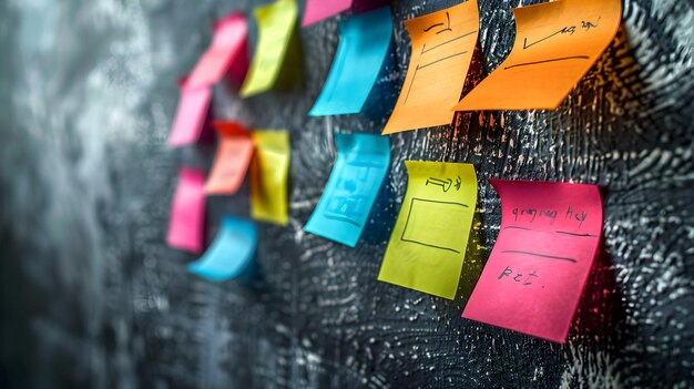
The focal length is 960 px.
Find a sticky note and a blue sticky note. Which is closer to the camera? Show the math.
Sticky note: pixel (539, 257), depth ≈ 48.3 cm
Blue sticky note: pixel (350, 187), depth ≈ 61.1 cm
Depths: 48.3 < 61.1
Closer to the camera: sticky note
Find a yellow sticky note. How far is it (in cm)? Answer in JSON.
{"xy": [431, 228], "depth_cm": 54.7}
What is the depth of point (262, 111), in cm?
73.4
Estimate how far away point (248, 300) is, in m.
0.762
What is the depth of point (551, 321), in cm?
46.4
